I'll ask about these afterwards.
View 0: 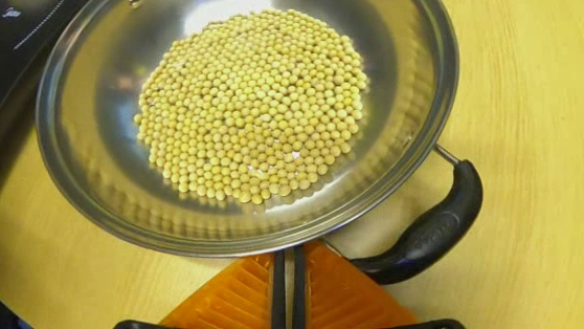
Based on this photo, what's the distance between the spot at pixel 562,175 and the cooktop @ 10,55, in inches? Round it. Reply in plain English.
That's roughly 21 in.
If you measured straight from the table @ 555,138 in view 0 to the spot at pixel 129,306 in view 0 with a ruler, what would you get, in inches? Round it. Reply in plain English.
About 14 in apart.
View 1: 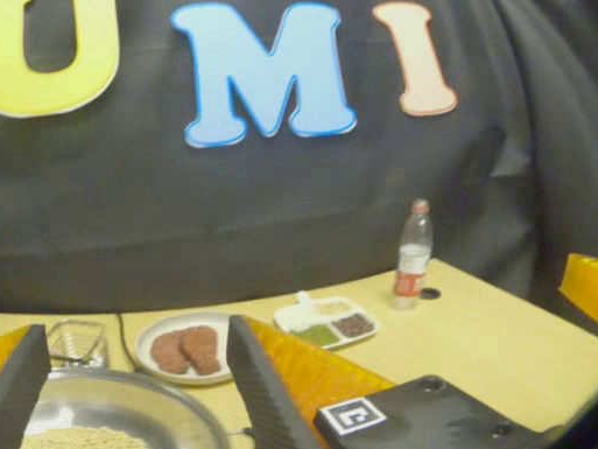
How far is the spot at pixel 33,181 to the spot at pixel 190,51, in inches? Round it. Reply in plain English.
approx 16 in
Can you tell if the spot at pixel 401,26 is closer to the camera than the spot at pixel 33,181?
No
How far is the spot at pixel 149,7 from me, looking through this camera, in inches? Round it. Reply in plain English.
It's about 22 in away.
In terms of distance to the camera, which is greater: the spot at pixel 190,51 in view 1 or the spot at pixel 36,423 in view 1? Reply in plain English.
The spot at pixel 190,51 in view 1 is the farther one.
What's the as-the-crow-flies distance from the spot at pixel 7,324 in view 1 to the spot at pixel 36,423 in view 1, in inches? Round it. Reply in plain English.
Looks like 15 in.
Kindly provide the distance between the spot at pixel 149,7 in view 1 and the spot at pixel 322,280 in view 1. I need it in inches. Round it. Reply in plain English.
Roughly 29 in in a straight line.
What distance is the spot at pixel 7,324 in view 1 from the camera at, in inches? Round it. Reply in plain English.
22 in from the camera.
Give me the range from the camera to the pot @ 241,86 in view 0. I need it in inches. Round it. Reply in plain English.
About 9 in.
